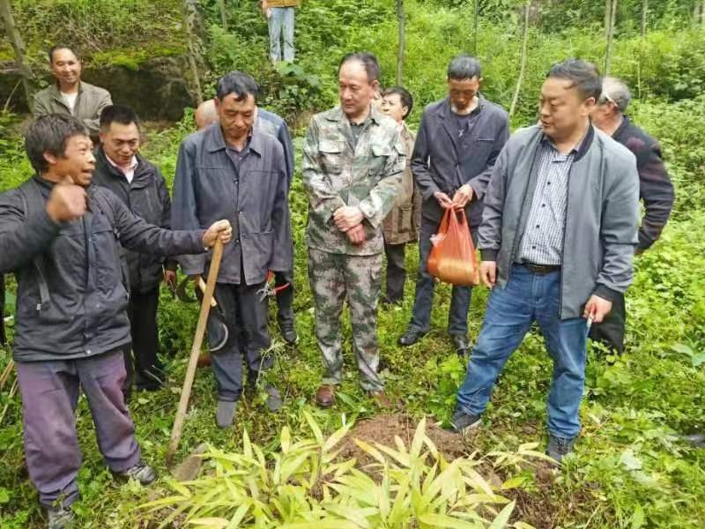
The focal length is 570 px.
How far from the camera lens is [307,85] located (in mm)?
8430

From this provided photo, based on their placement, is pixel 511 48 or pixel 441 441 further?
pixel 511 48

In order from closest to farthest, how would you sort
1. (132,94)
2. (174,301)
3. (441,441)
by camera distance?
(441,441)
(174,301)
(132,94)

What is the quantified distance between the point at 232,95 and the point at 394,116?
1.88 m

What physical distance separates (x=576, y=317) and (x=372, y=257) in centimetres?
128

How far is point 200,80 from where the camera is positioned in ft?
27.2

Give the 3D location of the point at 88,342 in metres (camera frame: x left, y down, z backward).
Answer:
(1.31, 0.39, -2.81)

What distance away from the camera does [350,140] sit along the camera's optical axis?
352cm

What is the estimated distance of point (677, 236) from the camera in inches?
247

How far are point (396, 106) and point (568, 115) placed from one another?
2147mm

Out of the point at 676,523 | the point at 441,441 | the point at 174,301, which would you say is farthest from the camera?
the point at 174,301

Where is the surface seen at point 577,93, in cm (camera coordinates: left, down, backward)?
(-111, -85, -280)

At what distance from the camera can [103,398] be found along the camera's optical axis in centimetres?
292

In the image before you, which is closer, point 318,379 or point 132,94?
point 318,379

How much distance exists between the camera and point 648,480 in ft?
9.82

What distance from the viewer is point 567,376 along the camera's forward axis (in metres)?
3.18

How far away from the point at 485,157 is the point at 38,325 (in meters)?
3.08

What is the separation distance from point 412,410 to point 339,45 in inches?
322

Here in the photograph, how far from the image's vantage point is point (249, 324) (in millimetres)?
3715

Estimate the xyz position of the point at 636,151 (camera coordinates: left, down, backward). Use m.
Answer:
(-1.90, -0.76, -3.79)

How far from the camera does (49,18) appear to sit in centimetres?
781

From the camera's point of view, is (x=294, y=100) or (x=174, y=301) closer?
(x=174, y=301)

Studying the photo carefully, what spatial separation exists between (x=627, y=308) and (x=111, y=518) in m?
4.22
